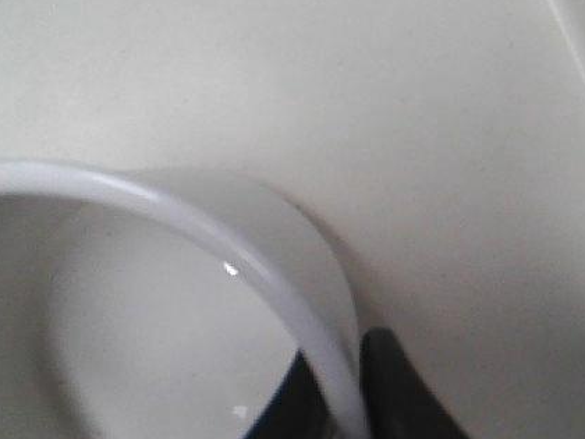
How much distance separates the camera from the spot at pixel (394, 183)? Around 194 millimetres.
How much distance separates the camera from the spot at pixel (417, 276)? Around 194 millimetres.
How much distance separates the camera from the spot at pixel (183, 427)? Around 185 millimetres.
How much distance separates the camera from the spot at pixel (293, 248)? Around 179 millimetres.
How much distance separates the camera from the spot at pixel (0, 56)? Around 189 millimetres.
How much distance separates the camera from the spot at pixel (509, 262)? Around 195 millimetres.
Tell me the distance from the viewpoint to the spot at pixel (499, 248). I'd estimate 195 millimetres.
